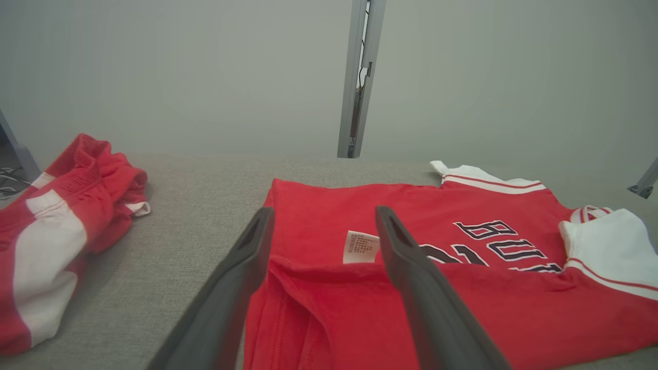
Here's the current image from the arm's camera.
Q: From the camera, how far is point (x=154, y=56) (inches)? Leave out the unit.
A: 22.9
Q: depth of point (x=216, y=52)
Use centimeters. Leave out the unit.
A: 58.2
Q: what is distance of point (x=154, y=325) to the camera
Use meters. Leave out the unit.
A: 0.170
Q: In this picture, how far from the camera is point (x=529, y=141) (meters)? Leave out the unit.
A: 0.720
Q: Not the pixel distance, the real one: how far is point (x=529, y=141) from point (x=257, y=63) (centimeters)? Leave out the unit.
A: 78.6
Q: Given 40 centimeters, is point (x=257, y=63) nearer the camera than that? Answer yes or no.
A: no
